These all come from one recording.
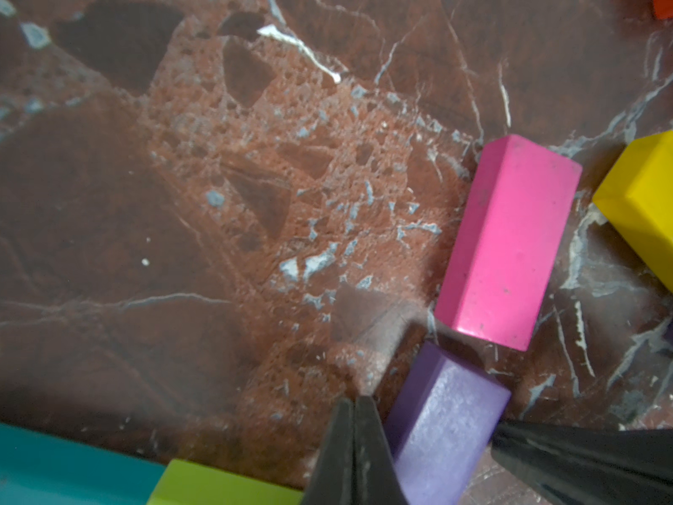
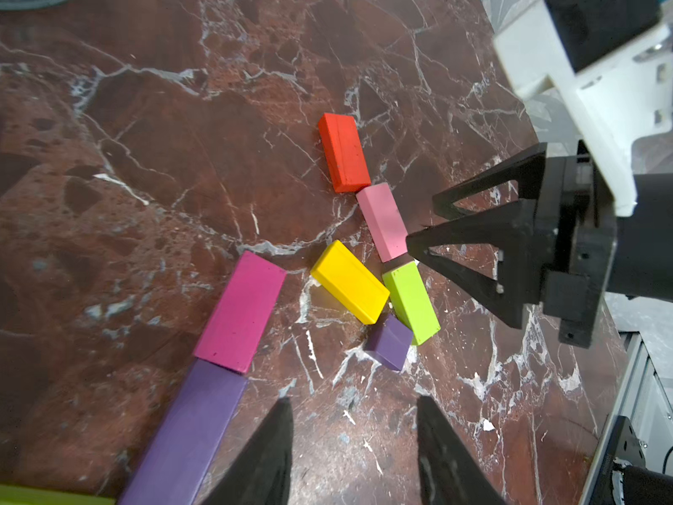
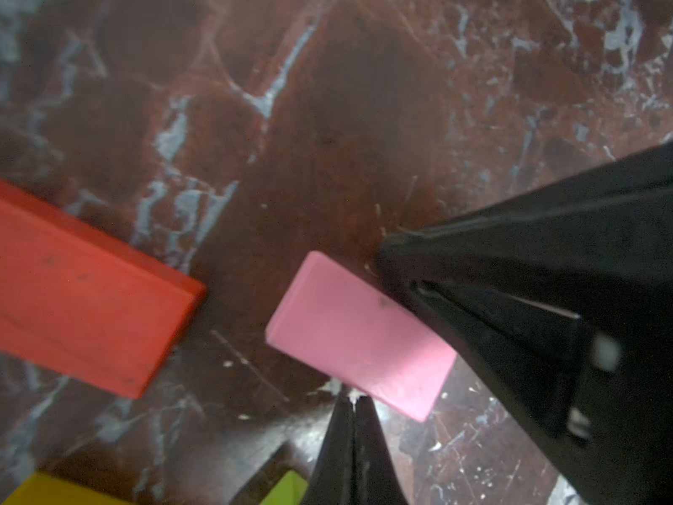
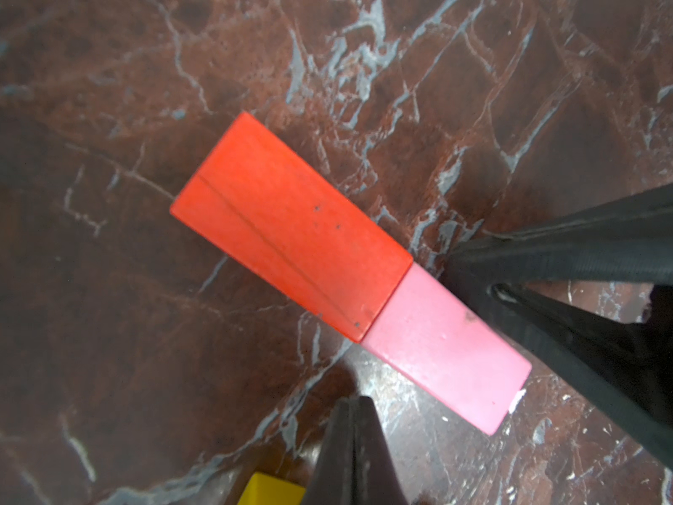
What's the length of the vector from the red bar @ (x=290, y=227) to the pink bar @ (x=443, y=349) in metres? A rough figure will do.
0.06m
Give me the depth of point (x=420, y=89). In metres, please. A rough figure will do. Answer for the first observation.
0.09m
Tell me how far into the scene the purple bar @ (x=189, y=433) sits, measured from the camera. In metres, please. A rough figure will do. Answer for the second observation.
0.14m
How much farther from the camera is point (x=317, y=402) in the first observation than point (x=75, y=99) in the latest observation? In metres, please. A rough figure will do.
0.02m
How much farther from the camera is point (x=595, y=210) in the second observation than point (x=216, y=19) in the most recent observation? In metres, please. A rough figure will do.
0.04m
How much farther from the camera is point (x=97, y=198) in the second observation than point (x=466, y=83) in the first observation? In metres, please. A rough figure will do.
0.06m
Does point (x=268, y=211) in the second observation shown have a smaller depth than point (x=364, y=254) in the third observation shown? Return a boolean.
false
